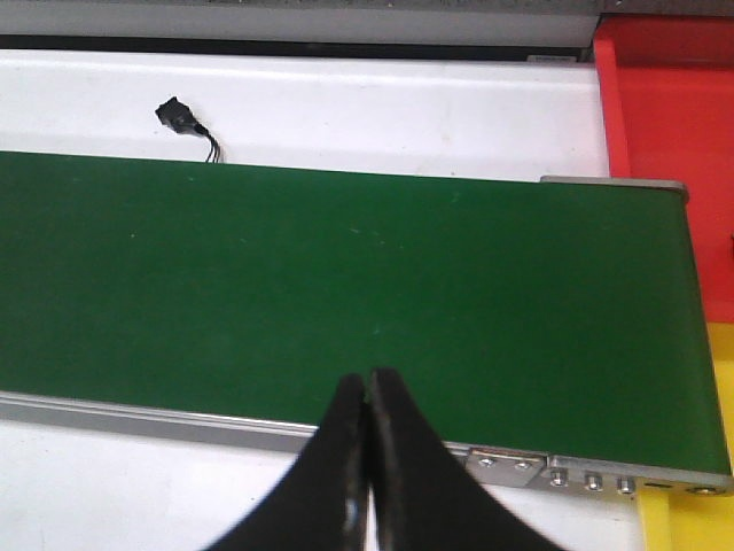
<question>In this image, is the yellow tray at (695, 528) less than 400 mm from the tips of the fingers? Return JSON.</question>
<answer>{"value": true}</answer>
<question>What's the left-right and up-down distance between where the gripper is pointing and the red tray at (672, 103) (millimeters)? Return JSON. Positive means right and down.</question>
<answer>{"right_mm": 224, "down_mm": -32}</answer>
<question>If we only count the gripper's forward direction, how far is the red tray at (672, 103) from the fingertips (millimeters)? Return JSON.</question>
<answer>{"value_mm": 341}</answer>
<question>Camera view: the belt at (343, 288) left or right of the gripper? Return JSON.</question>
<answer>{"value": "left"}</answer>
